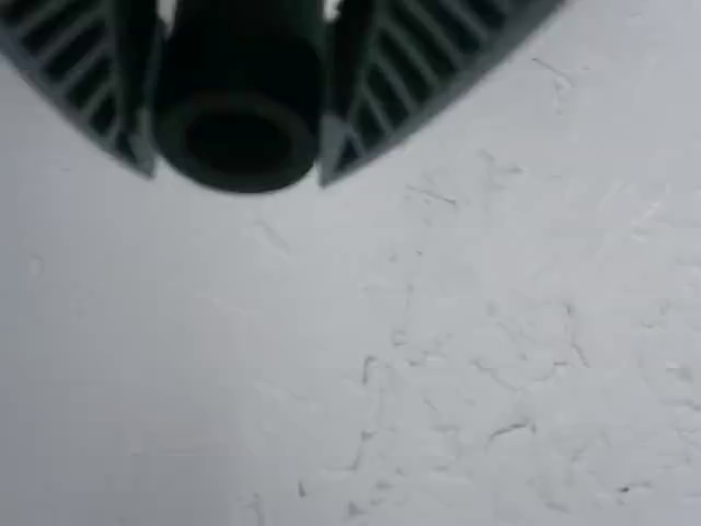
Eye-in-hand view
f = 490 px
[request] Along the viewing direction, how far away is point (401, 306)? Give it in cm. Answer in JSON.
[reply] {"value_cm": 21.9}
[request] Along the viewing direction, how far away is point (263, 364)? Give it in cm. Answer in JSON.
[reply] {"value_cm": 23.3}
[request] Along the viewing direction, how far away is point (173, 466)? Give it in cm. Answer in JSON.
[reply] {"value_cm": 24.7}
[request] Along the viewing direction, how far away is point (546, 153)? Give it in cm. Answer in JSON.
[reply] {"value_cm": 20.2}
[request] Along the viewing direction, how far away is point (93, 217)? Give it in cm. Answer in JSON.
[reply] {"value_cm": 24.0}
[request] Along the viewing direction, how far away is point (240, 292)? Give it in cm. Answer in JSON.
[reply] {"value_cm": 23.2}
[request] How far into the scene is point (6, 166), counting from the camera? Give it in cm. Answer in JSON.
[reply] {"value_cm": 24.3}
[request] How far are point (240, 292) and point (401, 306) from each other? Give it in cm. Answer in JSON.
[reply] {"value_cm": 7.6}
